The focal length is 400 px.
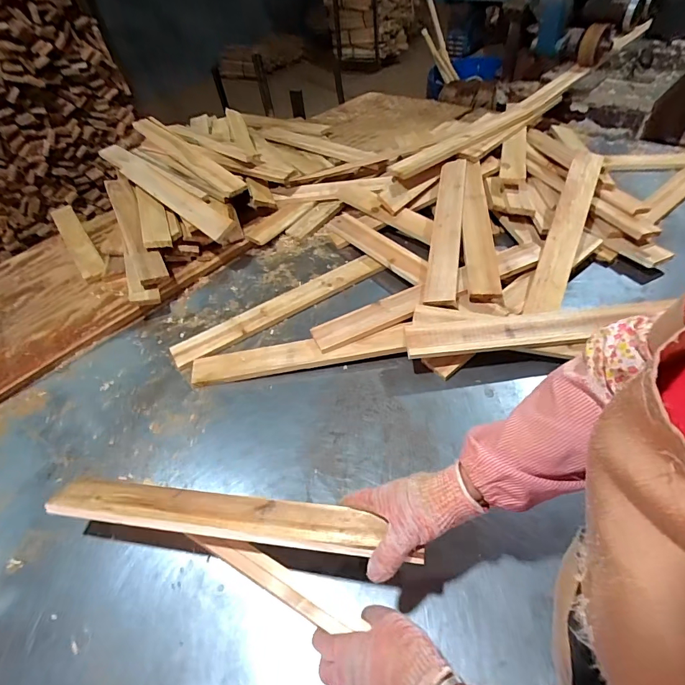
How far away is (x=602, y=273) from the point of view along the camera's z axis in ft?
2.628

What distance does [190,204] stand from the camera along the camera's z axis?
0.943 metres

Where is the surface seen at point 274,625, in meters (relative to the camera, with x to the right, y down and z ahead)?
(-0.084, 0.350, 0.492)

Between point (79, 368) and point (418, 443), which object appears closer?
point (418, 443)

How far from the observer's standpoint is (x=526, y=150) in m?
0.960

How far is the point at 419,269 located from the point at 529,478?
1.694ft

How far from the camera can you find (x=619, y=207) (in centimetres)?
83.4

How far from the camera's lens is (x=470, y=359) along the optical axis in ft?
2.308

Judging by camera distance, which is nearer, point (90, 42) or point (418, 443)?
point (418, 443)

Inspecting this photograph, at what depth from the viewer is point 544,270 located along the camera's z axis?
0.751 m

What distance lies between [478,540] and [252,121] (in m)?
1.526

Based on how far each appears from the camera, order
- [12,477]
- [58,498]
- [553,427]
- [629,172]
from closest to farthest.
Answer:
[553,427]
[58,498]
[12,477]
[629,172]

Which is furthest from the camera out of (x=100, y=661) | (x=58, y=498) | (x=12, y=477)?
(x=12, y=477)

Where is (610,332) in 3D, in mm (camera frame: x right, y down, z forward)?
(245, -9, 364)

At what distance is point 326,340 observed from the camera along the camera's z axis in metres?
0.738

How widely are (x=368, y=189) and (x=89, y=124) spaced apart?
1.595 m

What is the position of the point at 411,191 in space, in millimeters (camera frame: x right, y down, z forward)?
(162, -354, 931)

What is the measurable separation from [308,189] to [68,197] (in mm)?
1483

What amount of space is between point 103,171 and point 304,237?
1512mm

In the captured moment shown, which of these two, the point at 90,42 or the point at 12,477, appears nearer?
the point at 12,477

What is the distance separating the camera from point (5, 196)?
1.701 meters

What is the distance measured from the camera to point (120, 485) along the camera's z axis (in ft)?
1.795

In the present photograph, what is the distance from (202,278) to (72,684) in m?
0.732
